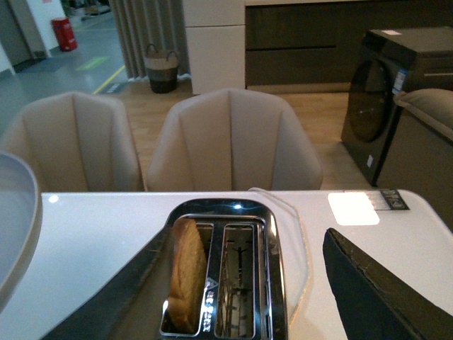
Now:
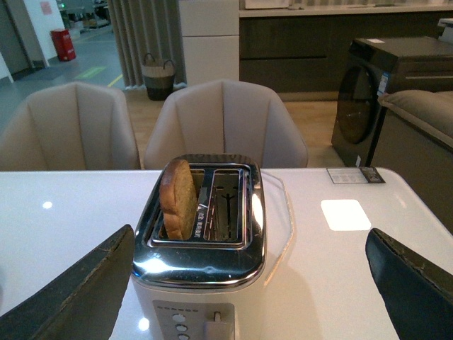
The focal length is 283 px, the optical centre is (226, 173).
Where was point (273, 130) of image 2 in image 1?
[285, 145]
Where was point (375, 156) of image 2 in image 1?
[389, 157]
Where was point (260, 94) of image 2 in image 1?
[271, 105]
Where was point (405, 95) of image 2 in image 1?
[423, 94]
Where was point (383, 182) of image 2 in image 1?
[408, 209]
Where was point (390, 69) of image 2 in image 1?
[407, 65]
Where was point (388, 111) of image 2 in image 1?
[405, 111]
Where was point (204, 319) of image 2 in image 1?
out of view
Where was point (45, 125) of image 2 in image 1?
[42, 138]
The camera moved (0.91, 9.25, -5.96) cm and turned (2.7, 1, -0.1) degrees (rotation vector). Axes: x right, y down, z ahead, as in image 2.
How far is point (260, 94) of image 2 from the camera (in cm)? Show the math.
Same point in image 1: (271, 105)
Lens distortion: small
Without the rotation = (271, 105) rotated by (-2.7, -1, 0.1) degrees = (266, 119)
Shift in y = 119 - 94 = 25 px
Pixels from centre = 119 - 173 = -54 px
Depth = (focal length · move down - pixels from centre · move ahead) / shift = (283 · 9.25 - (-54) · (-5.96)) / 25 = (2617.75 - 321.84) / 25 = 2295.91 / 25 = 91.8 cm
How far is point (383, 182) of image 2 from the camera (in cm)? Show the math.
Same point in image 1: (408, 209)
Lens distortion: small
Without the rotation = (408, 209) rotated by (-2.7, -1, 0.1) degrees = (402, 222)
Shift in y = 222 - 182 = 40 px
Pixels from centre = 222 - 173 = 49 px
Depth = (focal length · move down - pixels from centre · move ahead) / shift = (283 · 9.25 - 49 · (-5.96)) / 40 = (2617.75 - (-292.04)) / 40 = 2909.79 / 40 = 72.7 cm
